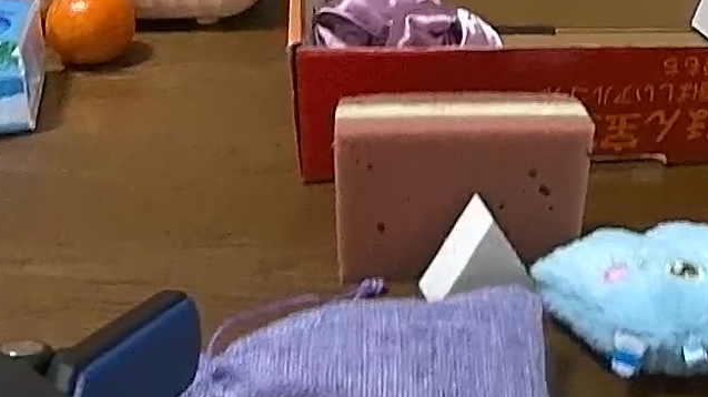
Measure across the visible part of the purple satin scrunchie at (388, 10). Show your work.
Physical size ≈ 8.1 cm
Edge pixels: (316, 11), (471, 11)
Size in the image = 471 - 316 = 155 px
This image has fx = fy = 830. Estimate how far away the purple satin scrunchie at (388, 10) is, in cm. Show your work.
Depth = focal length · physical size / size in the image = 830 · 8.1 / 155 = 43.4 cm
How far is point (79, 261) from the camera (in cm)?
32.2
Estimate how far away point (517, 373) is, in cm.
23.4
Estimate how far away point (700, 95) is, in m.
0.412
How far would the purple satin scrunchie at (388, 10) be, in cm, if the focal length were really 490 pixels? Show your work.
Depth = focal length · physical size / size in the image = 490 · 8.1 / 155 = 25.6 cm
